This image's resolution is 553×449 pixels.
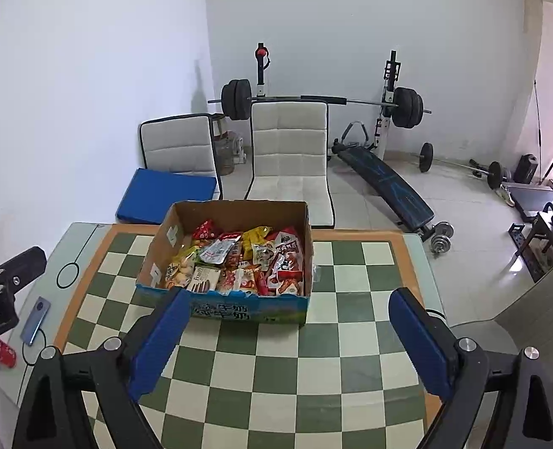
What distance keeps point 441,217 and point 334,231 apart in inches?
60.11

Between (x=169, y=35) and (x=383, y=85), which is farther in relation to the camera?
(x=383, y=85)

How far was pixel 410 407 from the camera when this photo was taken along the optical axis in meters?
0.333

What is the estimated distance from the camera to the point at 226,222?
0.635 meters

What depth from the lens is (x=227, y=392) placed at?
1.274ft

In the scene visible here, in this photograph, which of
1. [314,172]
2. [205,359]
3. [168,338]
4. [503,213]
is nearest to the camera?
[168,338]

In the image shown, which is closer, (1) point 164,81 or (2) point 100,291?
(2) point 100,291

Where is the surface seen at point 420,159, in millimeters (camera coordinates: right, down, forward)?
(1390, -626, 2186)

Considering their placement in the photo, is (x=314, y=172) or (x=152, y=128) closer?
(x=152, y=128)

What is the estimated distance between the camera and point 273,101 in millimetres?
1189

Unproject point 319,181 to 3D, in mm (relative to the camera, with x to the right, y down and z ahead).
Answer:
(226, -228, 1343)

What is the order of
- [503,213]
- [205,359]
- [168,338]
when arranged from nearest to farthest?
[168,338], [205,359], [503,213]

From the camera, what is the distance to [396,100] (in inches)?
63.35

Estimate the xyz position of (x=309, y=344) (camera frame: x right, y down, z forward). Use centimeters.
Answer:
(6.1, 22.9, 45.4)

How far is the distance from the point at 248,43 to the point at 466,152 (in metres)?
2.394

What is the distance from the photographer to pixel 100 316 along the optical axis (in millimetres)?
488

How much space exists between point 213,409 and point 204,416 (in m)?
0.021

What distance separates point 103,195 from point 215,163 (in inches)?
22.21

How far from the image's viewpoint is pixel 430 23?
1393 mm

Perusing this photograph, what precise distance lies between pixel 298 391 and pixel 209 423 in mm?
171

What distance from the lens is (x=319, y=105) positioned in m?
1.146

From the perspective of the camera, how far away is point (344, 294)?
530 mm

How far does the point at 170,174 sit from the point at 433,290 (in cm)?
117.9
